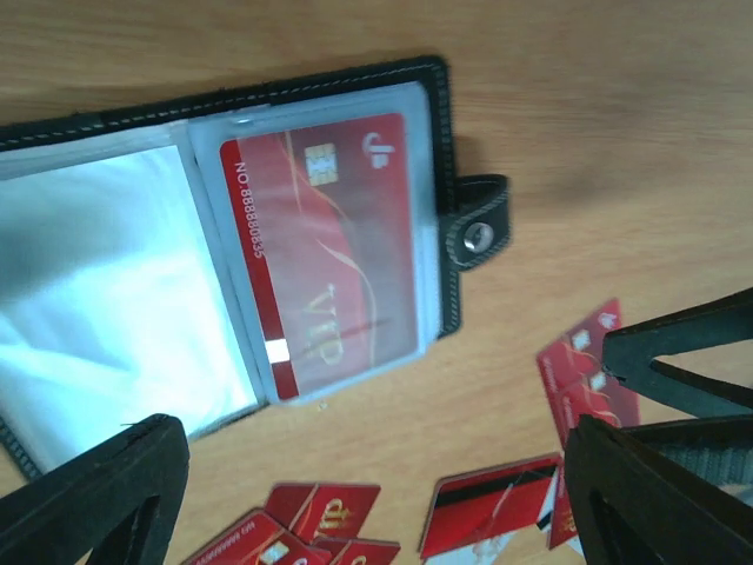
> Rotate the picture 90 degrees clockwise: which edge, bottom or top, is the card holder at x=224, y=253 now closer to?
top
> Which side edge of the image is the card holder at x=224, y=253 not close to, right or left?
right
